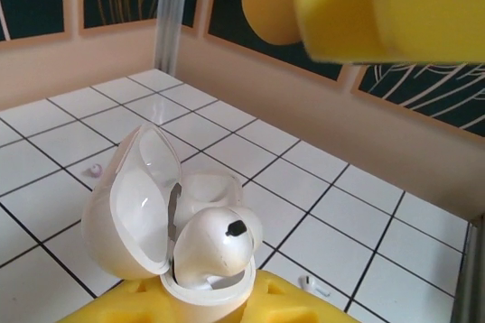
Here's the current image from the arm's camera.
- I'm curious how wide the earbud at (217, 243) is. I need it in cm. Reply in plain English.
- Around 1.8 cm across.
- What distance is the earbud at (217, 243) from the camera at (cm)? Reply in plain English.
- Somewhere near 7.2 cm.
